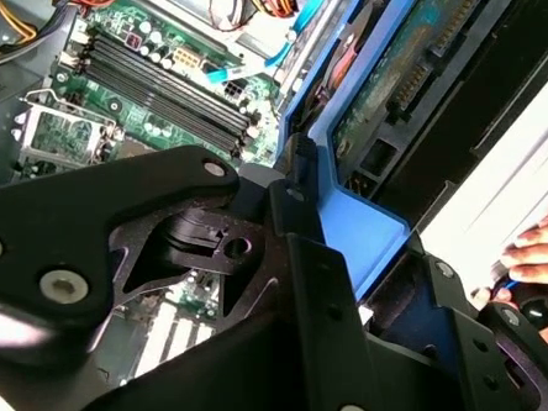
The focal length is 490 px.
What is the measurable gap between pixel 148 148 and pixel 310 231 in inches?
13.17

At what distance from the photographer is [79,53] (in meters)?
0.38

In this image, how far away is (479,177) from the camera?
0.43m

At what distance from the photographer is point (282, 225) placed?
0.341ft

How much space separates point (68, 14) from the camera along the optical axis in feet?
1.22

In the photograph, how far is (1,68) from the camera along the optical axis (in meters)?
0.39

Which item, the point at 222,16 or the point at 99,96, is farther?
the point at 99,96

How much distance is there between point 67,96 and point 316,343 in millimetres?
382

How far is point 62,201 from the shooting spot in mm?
82

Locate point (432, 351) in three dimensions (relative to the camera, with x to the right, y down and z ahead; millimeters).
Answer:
(34, 31, 100)

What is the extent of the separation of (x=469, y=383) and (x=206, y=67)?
336 mm

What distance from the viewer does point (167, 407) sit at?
2.46 inches

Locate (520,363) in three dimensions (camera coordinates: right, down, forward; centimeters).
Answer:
(5.6, 3.6, 10.5)

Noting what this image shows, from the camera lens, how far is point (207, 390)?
6.7 cm

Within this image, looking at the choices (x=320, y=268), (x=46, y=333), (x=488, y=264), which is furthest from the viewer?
(x=488, y=264)

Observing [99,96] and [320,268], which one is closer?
[320,268]

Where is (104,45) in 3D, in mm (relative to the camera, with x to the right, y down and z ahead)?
(-126, -120, 379)

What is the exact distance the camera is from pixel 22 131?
39.4cm

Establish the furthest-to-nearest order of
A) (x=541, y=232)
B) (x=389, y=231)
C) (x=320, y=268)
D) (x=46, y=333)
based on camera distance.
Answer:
(x=541, y=232) > (x=389, y=231) > (x=320, y=268) > (x=46, y=333)

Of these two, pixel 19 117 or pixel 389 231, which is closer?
pixel 389 231

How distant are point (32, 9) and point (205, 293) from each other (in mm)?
281

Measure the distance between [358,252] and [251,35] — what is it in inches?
11.09

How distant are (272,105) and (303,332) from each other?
0.34 m
